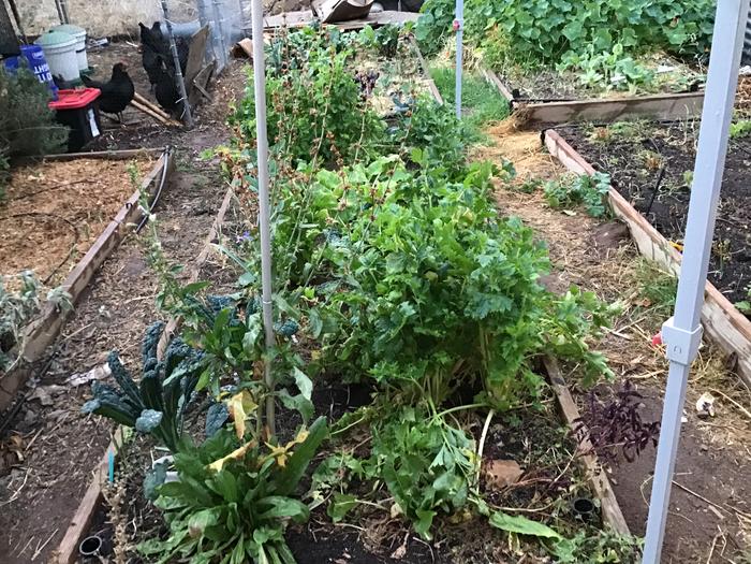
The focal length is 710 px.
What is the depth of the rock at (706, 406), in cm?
296.5
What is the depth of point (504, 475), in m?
2.500
